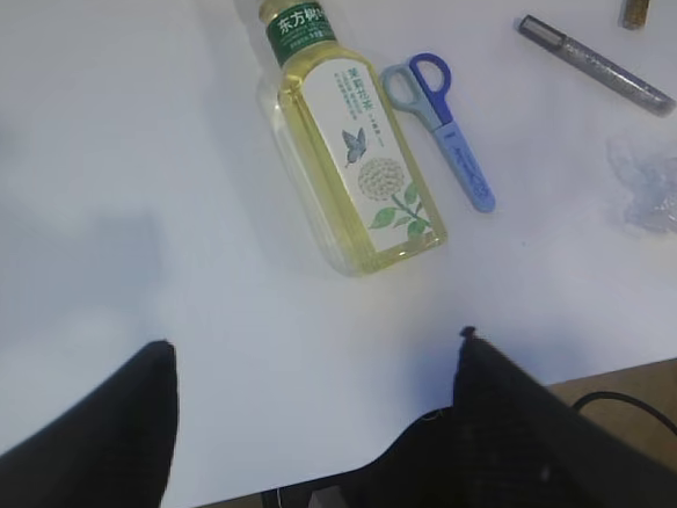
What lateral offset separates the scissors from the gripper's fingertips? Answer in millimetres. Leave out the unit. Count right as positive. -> +82
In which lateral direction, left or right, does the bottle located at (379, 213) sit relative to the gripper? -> right
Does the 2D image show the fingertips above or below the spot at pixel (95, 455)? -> above
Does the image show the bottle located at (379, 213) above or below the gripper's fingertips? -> above
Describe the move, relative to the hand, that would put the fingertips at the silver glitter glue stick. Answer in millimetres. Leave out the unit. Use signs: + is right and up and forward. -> [+205, +35, +341]
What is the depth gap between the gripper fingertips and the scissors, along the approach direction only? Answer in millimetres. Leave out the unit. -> 311
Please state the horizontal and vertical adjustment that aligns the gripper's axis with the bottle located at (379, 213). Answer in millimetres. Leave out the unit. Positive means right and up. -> [+39, -38]
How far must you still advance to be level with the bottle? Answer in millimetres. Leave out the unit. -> 213
